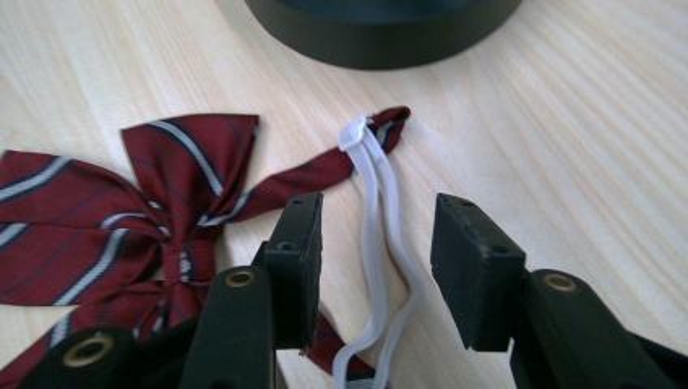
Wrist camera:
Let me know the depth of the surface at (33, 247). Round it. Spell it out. fourteen centimetres
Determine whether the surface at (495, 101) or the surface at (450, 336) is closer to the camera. the surface at (450, 336)
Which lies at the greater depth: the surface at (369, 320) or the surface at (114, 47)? the surface at (114, 47)
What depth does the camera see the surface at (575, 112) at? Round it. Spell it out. fifteen centimetres
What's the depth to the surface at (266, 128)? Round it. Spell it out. sixteen centimetres
